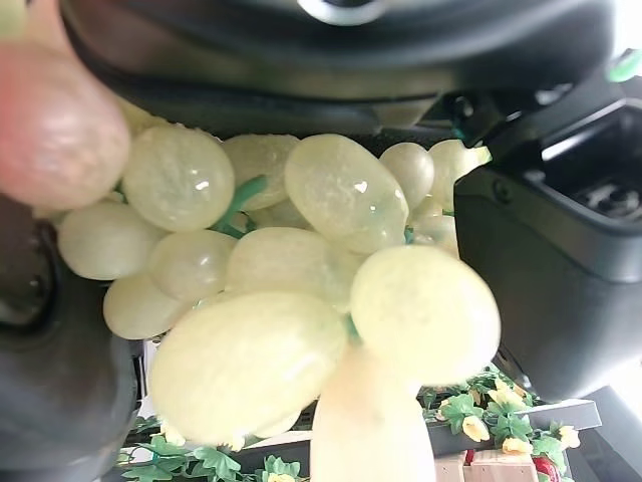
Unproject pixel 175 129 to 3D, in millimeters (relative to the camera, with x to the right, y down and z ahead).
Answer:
(-34, -26, 64)

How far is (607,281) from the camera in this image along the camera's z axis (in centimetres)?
5.2

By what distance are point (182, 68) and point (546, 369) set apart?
3.69 inches

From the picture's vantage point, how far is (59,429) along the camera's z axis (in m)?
0.07

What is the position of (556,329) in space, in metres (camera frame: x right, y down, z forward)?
(0.044, 0.016, 0.061)

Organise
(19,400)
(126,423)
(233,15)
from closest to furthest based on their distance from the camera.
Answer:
(233,15)
(19,400)
(126,423)

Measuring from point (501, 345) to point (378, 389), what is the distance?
0.109 feet

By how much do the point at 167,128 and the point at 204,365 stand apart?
49 millimetres

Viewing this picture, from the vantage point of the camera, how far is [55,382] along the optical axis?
2.86 inches

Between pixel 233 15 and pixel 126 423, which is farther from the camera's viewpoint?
pixel 126 423

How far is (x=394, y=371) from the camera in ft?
0.21

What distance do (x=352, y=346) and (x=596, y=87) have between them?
0.226ft

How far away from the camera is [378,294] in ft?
0.20

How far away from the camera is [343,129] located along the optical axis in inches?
2.53

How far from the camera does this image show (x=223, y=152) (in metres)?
0.07

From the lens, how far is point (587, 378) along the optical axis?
64 mm

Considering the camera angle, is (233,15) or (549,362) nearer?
(233,15)

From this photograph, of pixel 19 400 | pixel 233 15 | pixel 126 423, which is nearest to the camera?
pixel 233 15

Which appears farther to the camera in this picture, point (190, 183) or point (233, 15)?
point (190, 183)

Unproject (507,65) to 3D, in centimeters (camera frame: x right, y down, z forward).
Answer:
(2.9, -3.1, 5.1)

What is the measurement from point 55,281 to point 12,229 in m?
0.01

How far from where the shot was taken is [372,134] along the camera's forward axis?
0.07 m

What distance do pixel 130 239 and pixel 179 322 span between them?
0.097 feet
